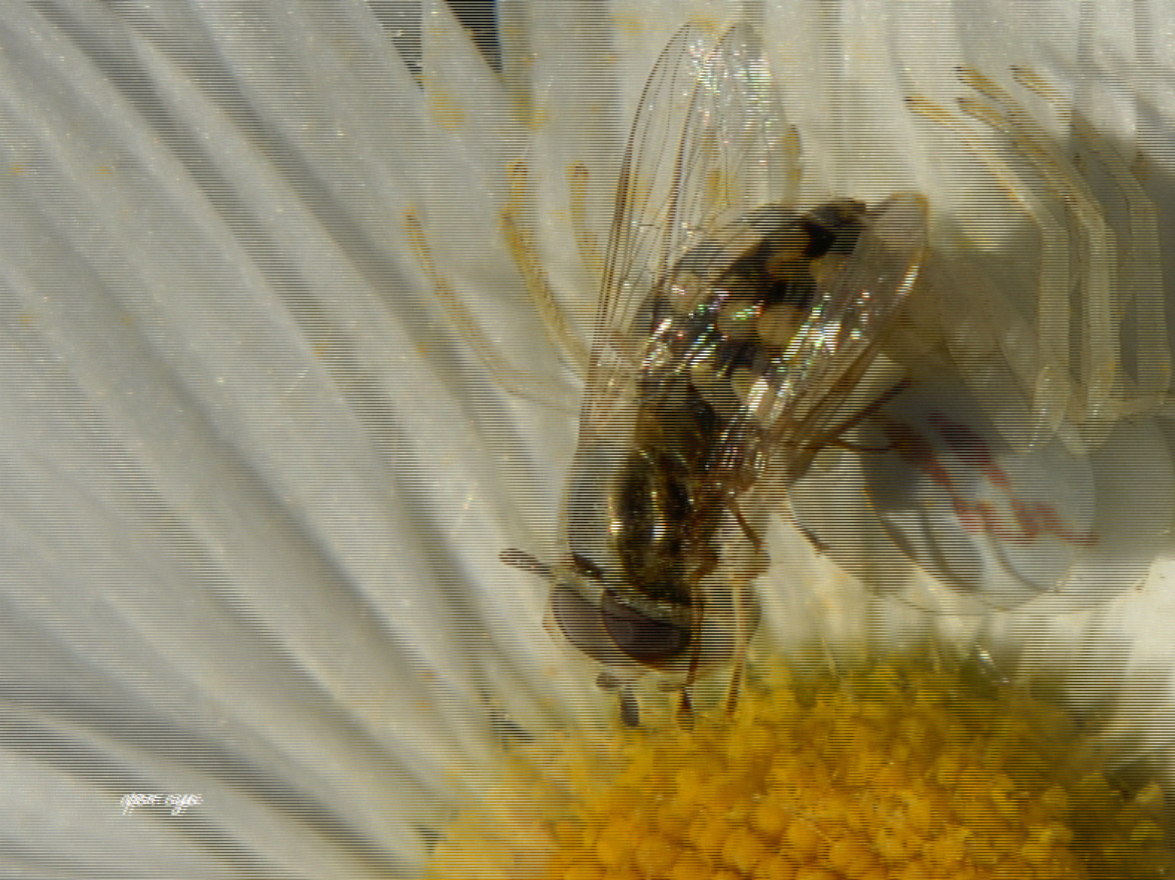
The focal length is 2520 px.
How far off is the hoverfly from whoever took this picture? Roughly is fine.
Somewhere near 5 centimetres.
